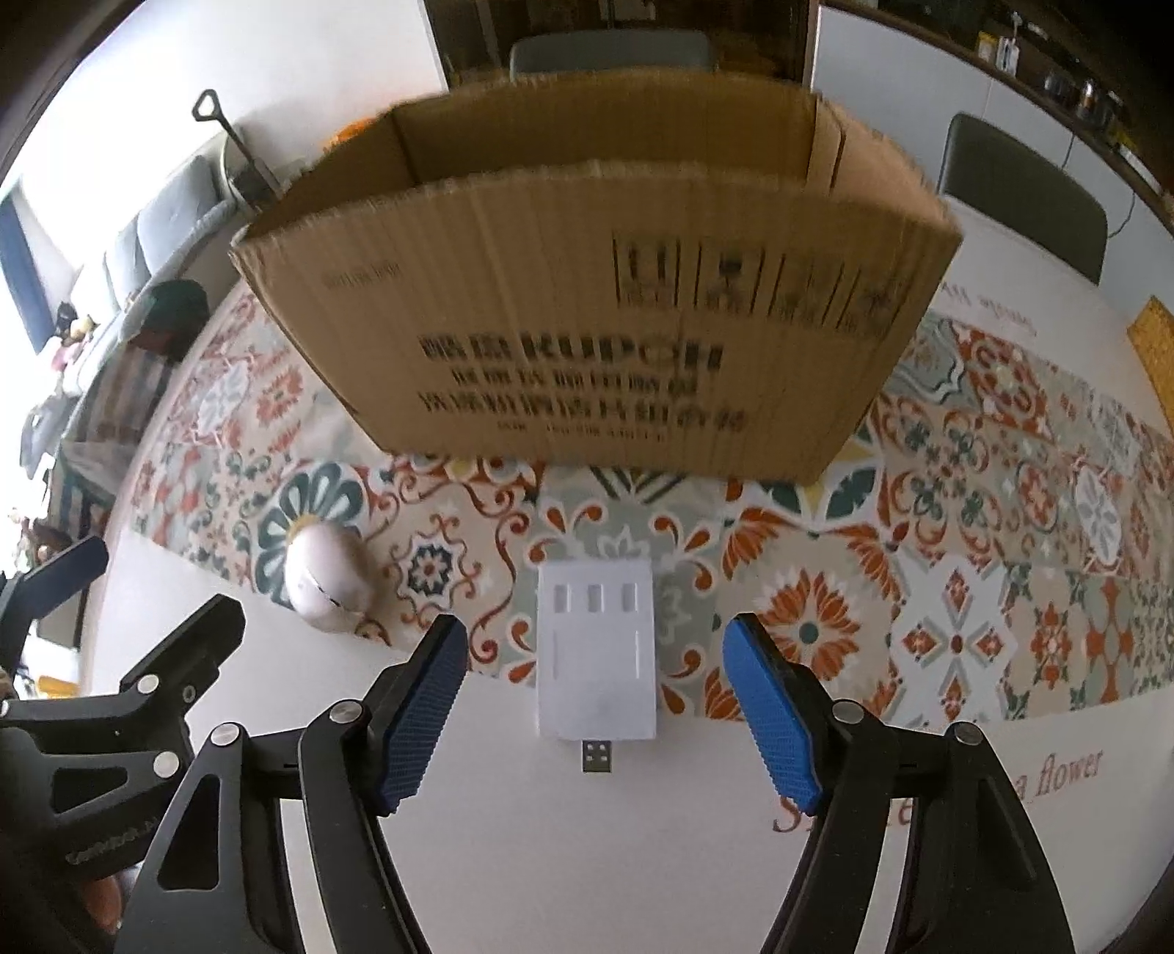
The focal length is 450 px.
Tell me the width of the white ridged plug block in the real world. (in millimeters) A rough figure will do. Return JSON. Answer: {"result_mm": 47}
Find the distance between the white ridged plug block and the camera. (in millimeters) A rough figure will do. Return JSON. Answer: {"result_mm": 174}
So which is further, the floral patterned runner or the box near column 662, row 269? Return JSON. Answer: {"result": "floral patterned runner"}
Can you measure the floral patterned runner near column 976, row 561 to the box near column 662, row 269 (millimeters)? A rough figure will do. Return JSON. Answer: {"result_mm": 226}
